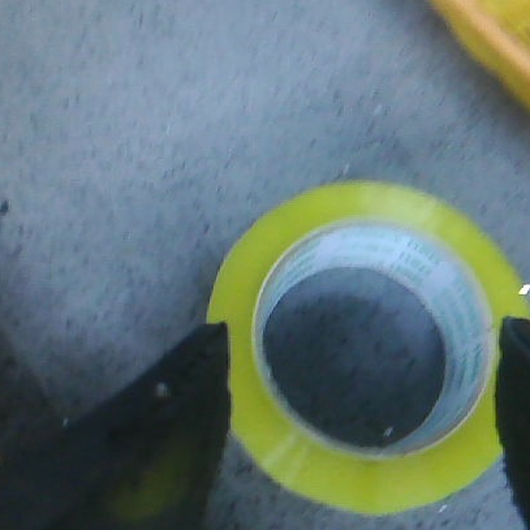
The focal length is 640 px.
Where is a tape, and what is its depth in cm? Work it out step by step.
Position in the image: (392, 231)
Edge pixels: (327, 503), (397, 186)
Size in pixels = sqrt((397 - 327)**2 + (503 - 186)**2) = 325 px
Physical size ~ 10.5 cm
Depth = focal length * physical size / size in pixels = 640 * 10.5 / 325 = 20.7 cm
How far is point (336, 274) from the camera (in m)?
0.262
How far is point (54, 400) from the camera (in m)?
0.226
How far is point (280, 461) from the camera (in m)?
0.188
